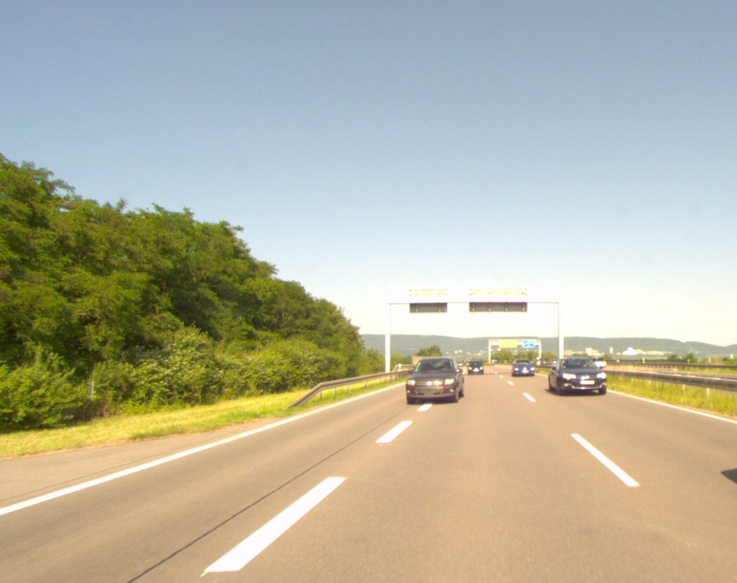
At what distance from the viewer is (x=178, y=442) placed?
41.5ft

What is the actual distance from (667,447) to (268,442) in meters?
8.12

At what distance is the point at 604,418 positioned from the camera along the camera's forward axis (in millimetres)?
11561

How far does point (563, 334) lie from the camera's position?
140ft

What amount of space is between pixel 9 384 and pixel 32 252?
22.5 feet

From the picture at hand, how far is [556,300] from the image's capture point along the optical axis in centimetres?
4309

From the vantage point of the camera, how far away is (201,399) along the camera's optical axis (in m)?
28.0

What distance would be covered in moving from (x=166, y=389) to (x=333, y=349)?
1887cm

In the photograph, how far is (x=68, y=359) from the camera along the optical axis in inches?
990

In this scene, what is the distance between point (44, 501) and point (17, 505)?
1.00 feet

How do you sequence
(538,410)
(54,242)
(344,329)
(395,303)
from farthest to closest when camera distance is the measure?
(344,329)
(395,303)
(54,242)
(538,410)

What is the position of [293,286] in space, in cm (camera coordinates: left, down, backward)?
(562, -23, -4579)

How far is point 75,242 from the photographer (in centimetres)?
2570

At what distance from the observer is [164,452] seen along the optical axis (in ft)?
36.6

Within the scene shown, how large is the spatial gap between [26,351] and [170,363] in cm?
529

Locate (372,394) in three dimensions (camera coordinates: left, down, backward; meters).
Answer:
(-0.42, 5.05, -25.18)

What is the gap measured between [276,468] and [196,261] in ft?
97.2

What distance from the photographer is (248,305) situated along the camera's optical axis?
45.7 meters

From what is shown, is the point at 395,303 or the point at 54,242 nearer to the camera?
the point at 54,242

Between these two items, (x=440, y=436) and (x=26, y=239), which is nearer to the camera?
(x=440, y=436)

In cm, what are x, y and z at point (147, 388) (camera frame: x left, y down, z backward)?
(949, 454, -2565)

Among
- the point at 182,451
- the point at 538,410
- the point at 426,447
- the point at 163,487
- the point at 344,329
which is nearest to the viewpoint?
the point at 163,487

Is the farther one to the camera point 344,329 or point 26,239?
point 344,329
